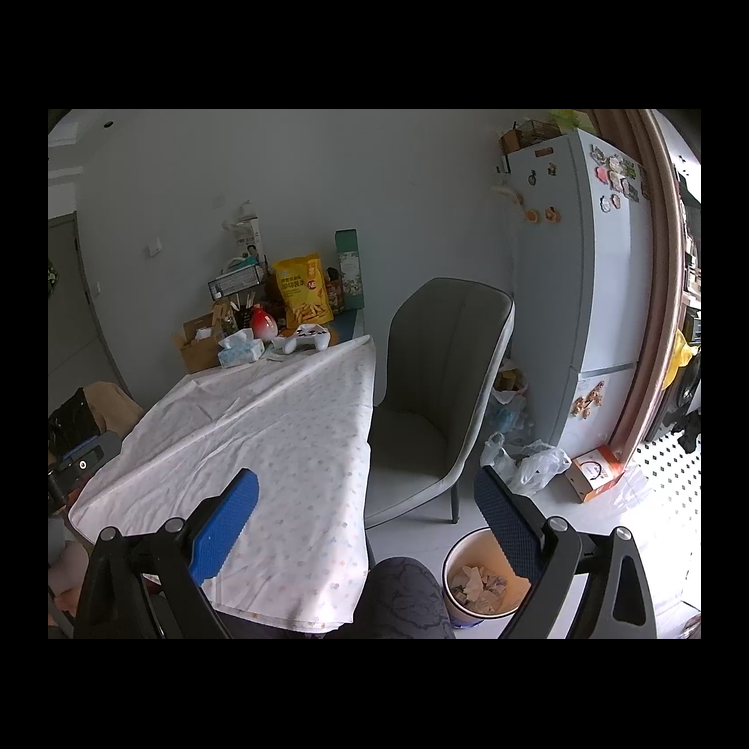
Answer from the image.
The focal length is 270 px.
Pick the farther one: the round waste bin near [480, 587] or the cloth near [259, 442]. round waste bin
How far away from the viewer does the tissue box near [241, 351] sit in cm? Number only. 78.6
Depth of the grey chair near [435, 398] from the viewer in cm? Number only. 85.2
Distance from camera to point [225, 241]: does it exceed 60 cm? Yes
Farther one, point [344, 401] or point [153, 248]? point [153, 248]
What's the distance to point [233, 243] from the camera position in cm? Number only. 106.3
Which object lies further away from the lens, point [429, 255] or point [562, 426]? point [429, 255]
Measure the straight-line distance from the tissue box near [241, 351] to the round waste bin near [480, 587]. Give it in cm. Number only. 102.9
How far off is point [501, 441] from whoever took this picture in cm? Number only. 100.6
